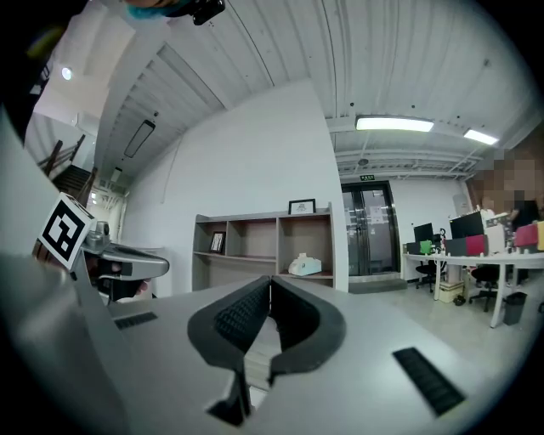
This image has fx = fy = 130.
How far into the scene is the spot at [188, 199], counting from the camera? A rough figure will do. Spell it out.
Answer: one hundred fifteen centimetres
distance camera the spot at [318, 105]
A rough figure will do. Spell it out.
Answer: eighty-four centimetres
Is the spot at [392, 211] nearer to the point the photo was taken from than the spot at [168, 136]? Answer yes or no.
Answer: no
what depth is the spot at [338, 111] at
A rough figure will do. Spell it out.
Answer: one hundred forty-one centimetres
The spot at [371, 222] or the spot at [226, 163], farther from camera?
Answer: the spot at [371, 222]
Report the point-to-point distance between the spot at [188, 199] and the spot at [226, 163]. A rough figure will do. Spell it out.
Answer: fifty-four centimetres
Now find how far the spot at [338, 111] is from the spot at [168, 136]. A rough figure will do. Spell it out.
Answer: two hundred eighty-six centimetres
